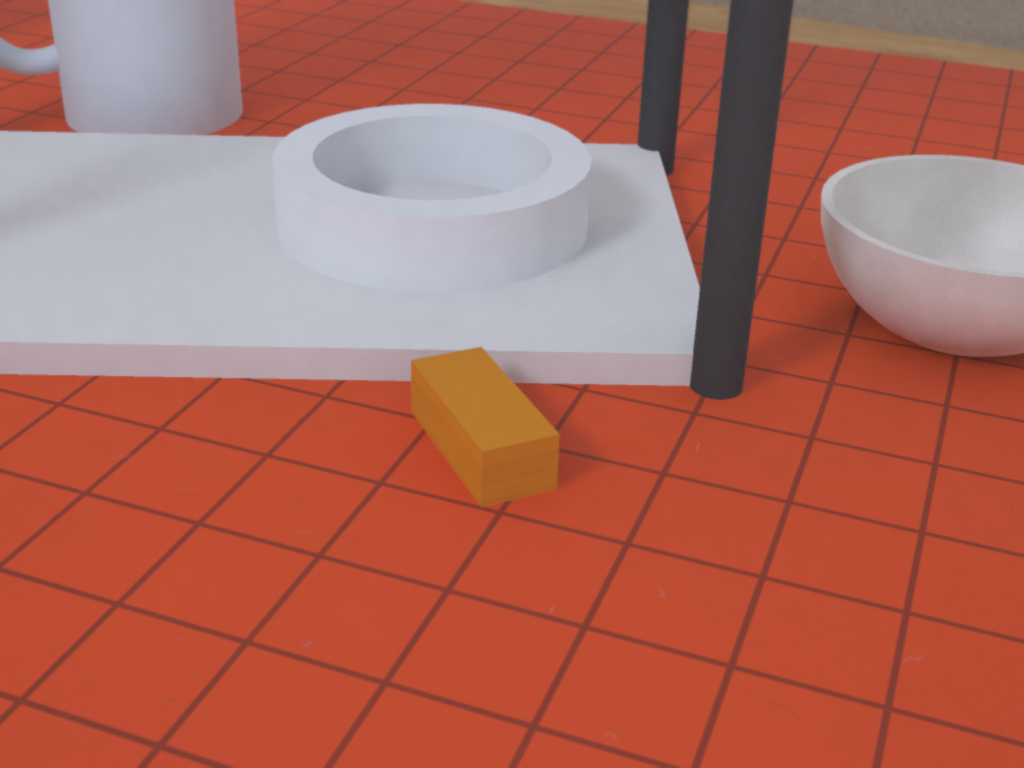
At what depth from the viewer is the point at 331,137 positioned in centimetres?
43.8

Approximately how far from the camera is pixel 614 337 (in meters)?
0.371

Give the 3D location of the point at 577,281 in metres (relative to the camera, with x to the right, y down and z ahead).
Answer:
(0.020, -0.031, 0.401)

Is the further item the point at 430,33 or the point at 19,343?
the point at 430,33

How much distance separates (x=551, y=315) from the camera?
38.2 centimetres

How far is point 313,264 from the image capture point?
15.84 inches

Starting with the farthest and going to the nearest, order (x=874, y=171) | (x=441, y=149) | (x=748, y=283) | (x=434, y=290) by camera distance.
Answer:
(x=441, y=149), (x=874, y=171), (x=434, y=290), (x=748, y=283)

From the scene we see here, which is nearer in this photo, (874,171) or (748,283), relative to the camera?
(748,283)

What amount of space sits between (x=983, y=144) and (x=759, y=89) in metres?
0.266

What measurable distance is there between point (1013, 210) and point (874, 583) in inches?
7.02

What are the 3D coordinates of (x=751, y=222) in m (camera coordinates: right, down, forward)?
(0.061, -0.041, 0.337)

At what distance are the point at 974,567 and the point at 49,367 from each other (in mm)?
244

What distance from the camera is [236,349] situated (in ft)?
1.186

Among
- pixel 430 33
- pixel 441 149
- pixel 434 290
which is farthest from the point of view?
pixel 430 33

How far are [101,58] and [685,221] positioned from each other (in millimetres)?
231

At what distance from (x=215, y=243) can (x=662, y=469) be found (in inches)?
6.69

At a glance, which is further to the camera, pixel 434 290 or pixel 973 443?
pixel 434 290

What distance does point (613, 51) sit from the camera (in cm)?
65.0

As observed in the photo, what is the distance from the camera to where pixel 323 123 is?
44.7 cm

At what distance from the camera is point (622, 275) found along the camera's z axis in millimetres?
406

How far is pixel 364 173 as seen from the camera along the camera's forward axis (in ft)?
1.500

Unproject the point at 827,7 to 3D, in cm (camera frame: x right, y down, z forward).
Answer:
(79.8, -95.3, 336.9)

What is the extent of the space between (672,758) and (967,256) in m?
0.238
